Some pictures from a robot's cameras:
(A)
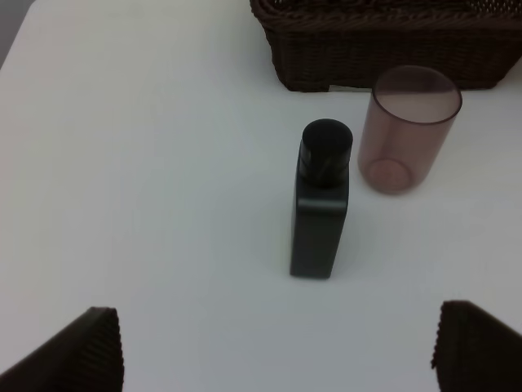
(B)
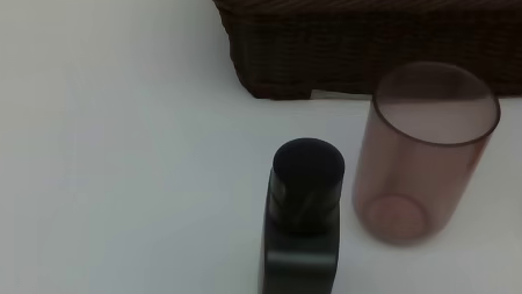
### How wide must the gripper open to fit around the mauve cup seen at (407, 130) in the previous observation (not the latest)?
About 61 mm.

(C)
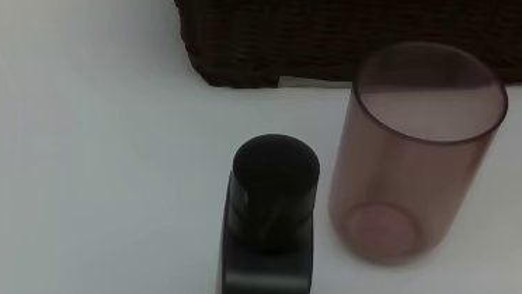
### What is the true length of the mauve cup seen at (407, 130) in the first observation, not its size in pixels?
That's around 107 mm.

